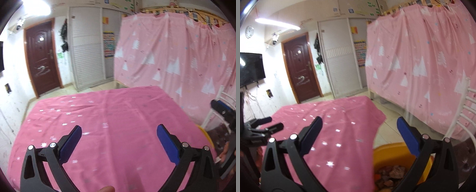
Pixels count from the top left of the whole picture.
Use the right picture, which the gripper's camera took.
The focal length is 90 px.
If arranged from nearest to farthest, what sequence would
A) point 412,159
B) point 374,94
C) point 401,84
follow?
point 412,159 → point 401,84 → point 374,94

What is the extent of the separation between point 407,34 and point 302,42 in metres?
2.613

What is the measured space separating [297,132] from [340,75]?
6.372 ft

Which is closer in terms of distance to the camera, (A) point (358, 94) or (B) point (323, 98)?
(A) point (358, 94)

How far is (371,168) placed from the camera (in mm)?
125

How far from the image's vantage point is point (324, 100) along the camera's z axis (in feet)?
7.847

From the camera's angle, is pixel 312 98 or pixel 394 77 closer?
pixel 394 77

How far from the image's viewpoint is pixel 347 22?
5.607 ft

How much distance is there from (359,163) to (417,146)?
12.2 cm

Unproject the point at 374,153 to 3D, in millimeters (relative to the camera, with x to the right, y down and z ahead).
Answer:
(47, 194, 245)

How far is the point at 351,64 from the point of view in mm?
2101

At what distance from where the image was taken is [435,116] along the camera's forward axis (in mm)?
616

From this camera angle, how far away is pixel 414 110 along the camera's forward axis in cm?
86.4

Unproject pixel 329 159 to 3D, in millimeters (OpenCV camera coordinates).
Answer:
(-63, 136, 144)

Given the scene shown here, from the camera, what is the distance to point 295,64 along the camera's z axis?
2064 mm

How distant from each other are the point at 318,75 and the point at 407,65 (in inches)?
90.23

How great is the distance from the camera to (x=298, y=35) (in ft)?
5.824
